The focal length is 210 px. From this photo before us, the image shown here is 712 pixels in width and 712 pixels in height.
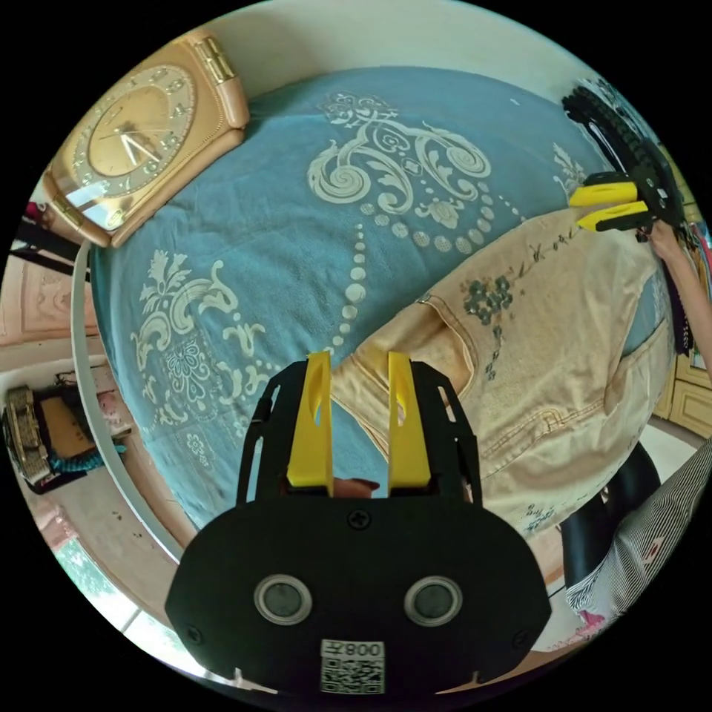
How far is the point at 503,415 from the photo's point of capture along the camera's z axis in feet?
0.839

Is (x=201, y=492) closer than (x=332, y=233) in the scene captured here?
No

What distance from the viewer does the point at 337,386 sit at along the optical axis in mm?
239

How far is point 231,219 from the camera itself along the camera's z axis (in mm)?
254

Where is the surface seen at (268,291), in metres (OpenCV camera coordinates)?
(-0.125, -0.098, 0.267)

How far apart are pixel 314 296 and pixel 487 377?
254 millimetres

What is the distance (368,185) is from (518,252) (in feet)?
0.757

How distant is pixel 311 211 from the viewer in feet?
0.819

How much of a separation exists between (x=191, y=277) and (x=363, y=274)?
29.1 cm

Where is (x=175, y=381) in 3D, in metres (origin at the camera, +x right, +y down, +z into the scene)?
(-0.335, 0.036, 0.294)

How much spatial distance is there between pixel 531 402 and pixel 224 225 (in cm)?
55.9

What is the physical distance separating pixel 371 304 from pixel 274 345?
0.475ft

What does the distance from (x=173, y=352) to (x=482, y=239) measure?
1.771 ft

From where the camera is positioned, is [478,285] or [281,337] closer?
[478,285]

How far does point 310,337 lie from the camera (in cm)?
27.1

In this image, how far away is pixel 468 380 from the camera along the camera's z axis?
0.804 ft

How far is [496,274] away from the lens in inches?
8.43

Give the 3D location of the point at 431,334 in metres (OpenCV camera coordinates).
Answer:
(0.085, -0.032, 0.233)

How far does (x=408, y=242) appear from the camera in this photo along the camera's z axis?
0.249 metres

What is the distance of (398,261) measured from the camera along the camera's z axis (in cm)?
25.3

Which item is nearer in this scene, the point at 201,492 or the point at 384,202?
the point at 384,202
